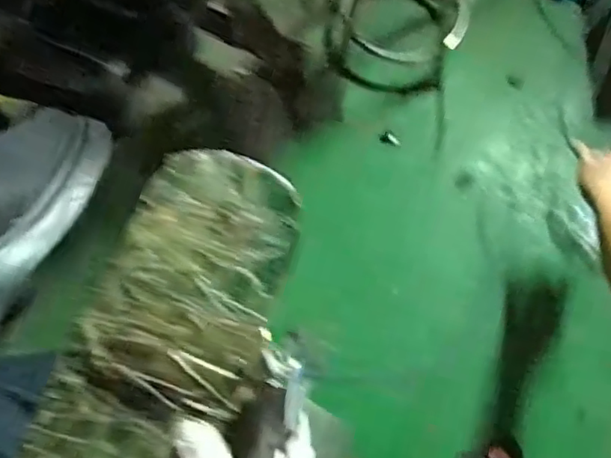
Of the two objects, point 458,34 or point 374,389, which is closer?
point 374,389

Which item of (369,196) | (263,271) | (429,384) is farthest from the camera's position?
(369,196)

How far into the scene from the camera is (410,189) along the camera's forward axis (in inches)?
45.50

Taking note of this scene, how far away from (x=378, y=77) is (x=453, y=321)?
51.9cm

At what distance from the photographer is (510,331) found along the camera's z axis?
1046mm

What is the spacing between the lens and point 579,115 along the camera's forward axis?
1.24m

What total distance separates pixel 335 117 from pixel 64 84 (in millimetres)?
597

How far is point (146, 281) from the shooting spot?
37.3cm

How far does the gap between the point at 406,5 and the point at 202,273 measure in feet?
3.34

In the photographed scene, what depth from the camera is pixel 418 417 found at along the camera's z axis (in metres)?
1.01

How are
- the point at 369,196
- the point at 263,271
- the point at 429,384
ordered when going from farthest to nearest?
the point at 369,196
the point at 429,384
the point at 263,271

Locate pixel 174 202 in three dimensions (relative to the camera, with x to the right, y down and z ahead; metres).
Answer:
(-0.081, -0.016, 0.384)

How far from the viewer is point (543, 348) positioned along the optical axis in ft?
3.32

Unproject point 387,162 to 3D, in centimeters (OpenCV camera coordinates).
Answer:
(16.4, -13.2, 118.5)

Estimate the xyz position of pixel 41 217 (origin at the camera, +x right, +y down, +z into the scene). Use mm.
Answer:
(-122, -5, 293)

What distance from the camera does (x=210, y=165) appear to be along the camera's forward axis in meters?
0.39

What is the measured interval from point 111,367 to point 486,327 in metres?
0.77

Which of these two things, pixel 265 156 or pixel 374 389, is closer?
pixel 374 389

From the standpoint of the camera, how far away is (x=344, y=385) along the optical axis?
108.5 cm

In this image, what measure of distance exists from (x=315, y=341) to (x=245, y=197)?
78.0cm

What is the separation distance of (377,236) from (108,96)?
54.5cm

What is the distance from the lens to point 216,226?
378 millimetres

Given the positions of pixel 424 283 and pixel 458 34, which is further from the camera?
pixel 458 34
